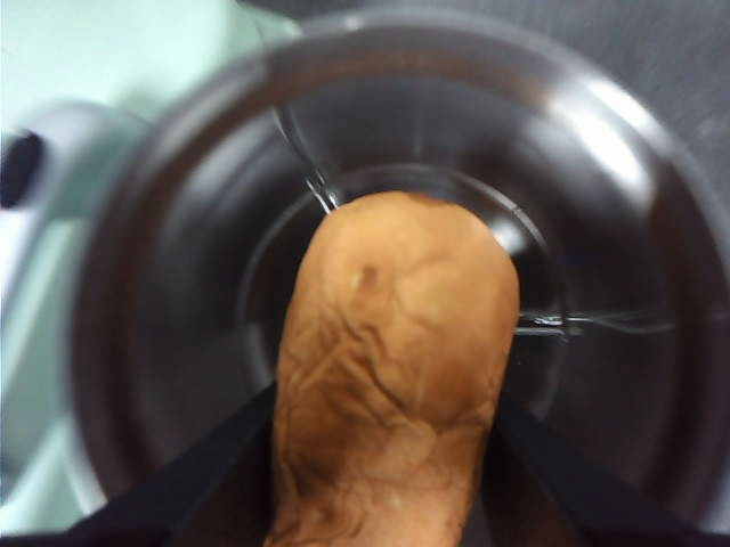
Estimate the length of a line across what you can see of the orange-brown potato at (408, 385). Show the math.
Physical span ≈ 4.1 cm
Opposite edges: (279, 356), (497, 406)
Span in the image = √((497 - 279)² + (406 - 356)²) = 224 px
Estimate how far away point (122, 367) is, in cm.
13.3
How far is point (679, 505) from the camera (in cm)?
12.1
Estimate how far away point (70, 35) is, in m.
0.179
